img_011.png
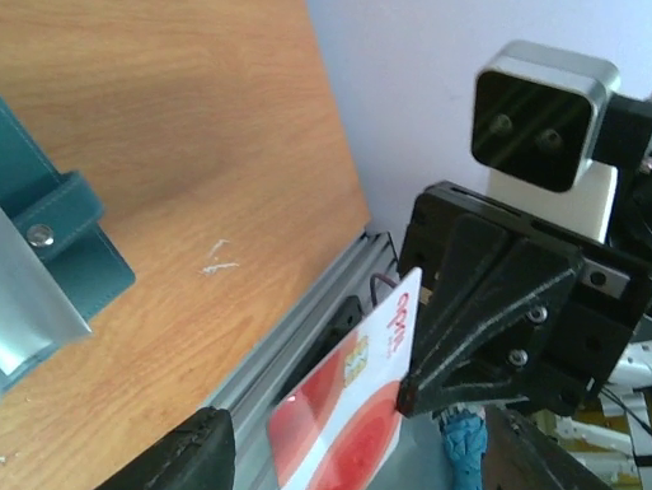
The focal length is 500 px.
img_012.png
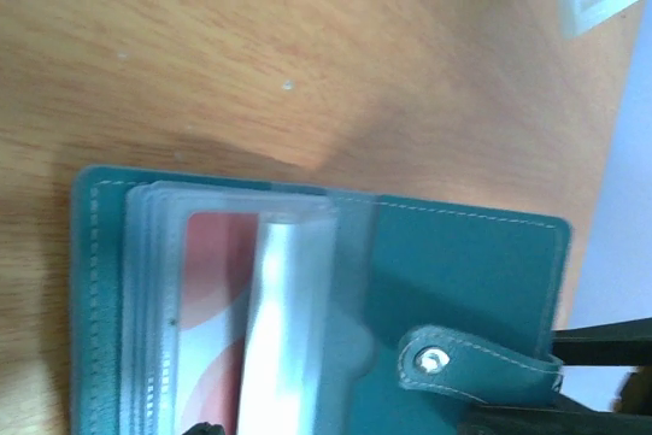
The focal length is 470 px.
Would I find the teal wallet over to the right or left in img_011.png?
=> left
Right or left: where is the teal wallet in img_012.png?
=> right
